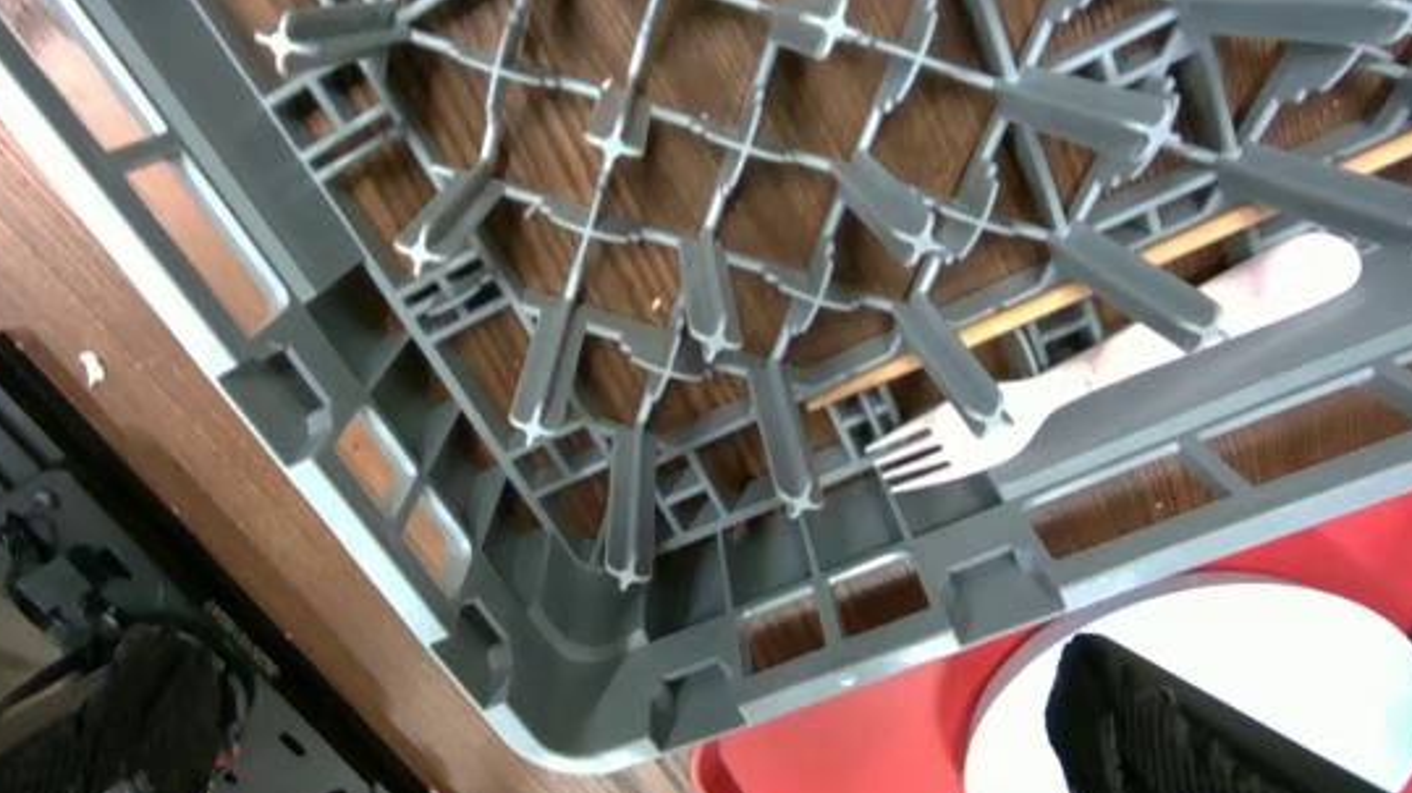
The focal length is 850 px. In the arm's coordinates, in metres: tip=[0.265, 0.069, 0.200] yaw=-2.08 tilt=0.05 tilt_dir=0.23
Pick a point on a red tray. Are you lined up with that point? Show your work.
Red tray: at (836, 778)
Spot straight below the gripper: (651, 242)
Offset right in the image ≈ 0.091 m
Offset up in the image ≈ -0.259 m
Image right, in the arm's axes = (cos(yaw), sin(yaw)) = (cos(-2.08), sin(-2.08)) = (-0.487, -0.873)
Image up, in the arm's axes = (-sin(yaw), cos(yaw)) = (0.873, -0.487)
Move = offset right × image right + offset up × image up = 0.091 × (-0.487, -0.873) + (-0.259) × (0.873, -0.487) = (-0.270, 0.047) m
Target = tip + move = (0.265, 0.069) + (-0.270, 0.047) = (-0.005, 0.116) m
Length of the move = √((-0.270)² + 0.047²) = 0.274 m
Lined up (within 0.02 m)? 0.274 ≥ 0.02, so no
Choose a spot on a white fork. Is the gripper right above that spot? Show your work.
White fork: at (931, 451)
Spot straight below the gripper: (651, 242)
Offset right in the image ≈ 0.092 m
Offset up in the image ≈ -0.061 m
Image right, in the arm's axes = (cos(yaw), sin(yaw)) = (cos(-2.08), sin(-2.08)) = (-0.487, -0.873)
Image up, in the arm's axes = (-sin(yaw), cos(yaw)) = (0.873, -0.487)
Move = offset right × image right + offset up × image up = 0.092 × (-0.487, -0.873) + (-0.061) × (0.873, -0.487) = (-0.098, -0.051) m
Target = tip + move = (0.265, 0.069) + (-0.098, -0.051) = (0.167, 0.018) m
Length of the move = √((-0.098)² + (-0.051)²) = 0.110 m
Lined up (within 0.02 m)? 0.110 ≥ 0.02, so no
